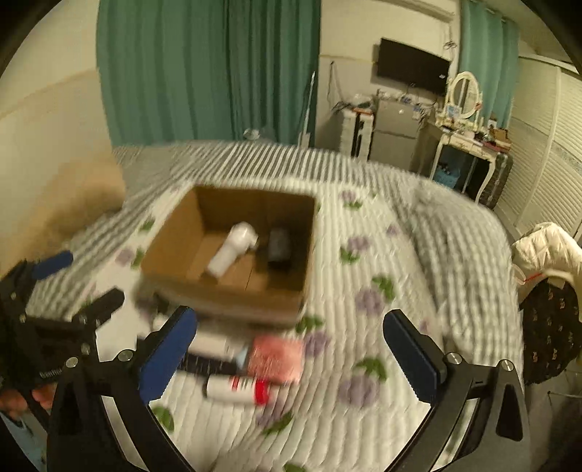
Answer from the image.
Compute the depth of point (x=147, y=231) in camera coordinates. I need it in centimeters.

40.4 centimeters

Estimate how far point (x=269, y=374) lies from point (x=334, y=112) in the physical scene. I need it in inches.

91.4 inches

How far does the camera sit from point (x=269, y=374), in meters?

0.255 meters

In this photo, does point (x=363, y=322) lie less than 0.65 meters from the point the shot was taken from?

yes

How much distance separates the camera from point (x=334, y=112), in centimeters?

195.6 centimeters

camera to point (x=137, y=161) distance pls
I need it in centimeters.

61.4 centimeters

